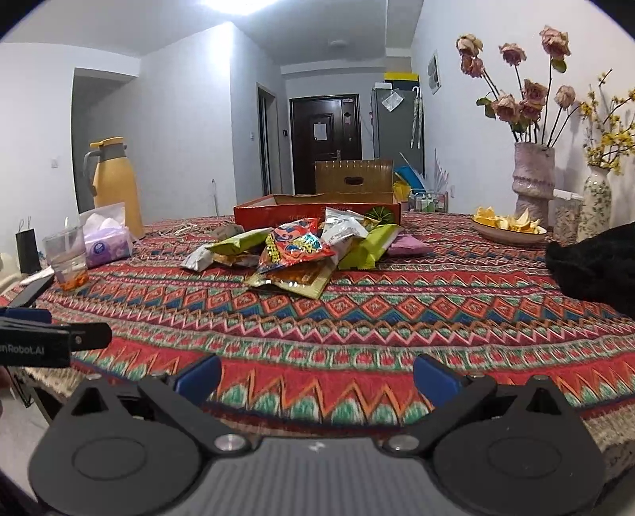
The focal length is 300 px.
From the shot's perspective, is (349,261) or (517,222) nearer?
(349,261)

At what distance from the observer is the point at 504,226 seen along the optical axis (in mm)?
494

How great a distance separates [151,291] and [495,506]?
0.424 metres

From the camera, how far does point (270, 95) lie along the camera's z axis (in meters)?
3.647

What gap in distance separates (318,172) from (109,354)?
1368 mm

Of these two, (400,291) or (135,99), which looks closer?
(400,291)

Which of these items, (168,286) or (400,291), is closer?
(400,291)

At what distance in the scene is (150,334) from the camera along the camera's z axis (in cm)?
26.4

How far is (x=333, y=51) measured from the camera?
3.332 meters

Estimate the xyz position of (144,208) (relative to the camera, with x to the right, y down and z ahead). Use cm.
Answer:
(-218.0, -97.3, 314.6)

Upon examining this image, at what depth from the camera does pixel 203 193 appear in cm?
296.4

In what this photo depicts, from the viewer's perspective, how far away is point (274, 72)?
11.889 feet

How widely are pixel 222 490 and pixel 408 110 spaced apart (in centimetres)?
343.6

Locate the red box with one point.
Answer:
[318,208]

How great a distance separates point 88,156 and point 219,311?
26.24 inches

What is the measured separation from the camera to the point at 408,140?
283.6 centimetres

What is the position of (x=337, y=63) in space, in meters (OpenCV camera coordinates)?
(0.294, -3.569, 3.733)

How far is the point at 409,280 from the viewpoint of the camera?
0.357 metres
